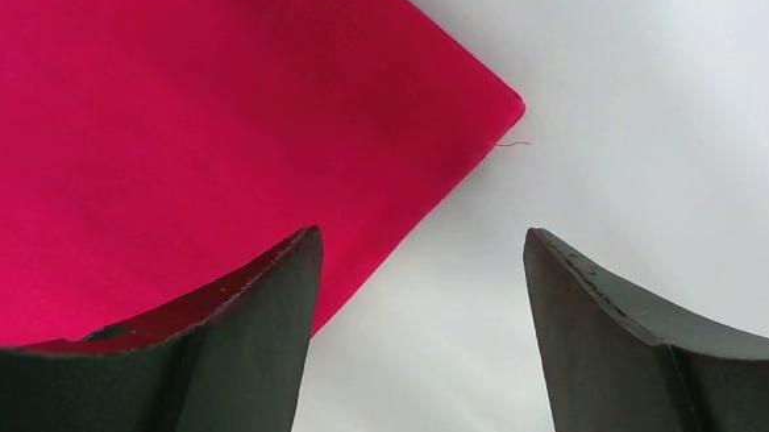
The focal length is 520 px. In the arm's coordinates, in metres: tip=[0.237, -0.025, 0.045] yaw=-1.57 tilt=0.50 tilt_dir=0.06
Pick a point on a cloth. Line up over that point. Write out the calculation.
Cloth: at (219, 86)
Where the gripper would land: (425, 194)
Error right in the picture ≈ -0.064 m
Error up in the picture ≈ 0.040 m
Picture right, in the arm's axes = (cos(yaw), sin(yaw)) = (cos(-1.57), sin(-1.57)) = (0.001, -1.000)
Picture up, in the arm's axes = (-sin(yaw), cos(yaw)) = (1.000, 0.001)
Move = error right × picture right + error up × picture up = -0.064 × (0.001, -1.000) + 0.040 × (1.000, 0.001) = (0.040, 0.064) m
Goal = tip + move = (0.237, -0.025) + (0.040, 0.064) = (0.277, 0.039) m
Length of the move = √(0.040² + 0.064²) = 0.075 m
Lined up before the move (within 0.02 m)? 0.075 ≥ 0.02, so no
